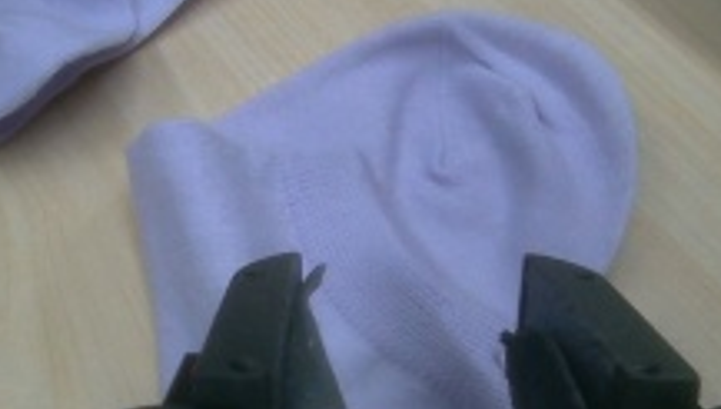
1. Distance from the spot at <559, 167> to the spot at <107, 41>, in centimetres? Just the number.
11.3
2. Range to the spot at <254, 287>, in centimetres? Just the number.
8.8
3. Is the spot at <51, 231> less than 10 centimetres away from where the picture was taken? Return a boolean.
False
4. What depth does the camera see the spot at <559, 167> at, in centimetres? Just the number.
15.0
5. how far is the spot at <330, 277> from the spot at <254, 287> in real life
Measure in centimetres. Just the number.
5.0
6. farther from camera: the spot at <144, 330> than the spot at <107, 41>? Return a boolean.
False
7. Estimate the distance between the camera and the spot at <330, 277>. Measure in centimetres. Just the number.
13.8
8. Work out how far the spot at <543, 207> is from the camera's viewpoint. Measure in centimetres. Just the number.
14.4
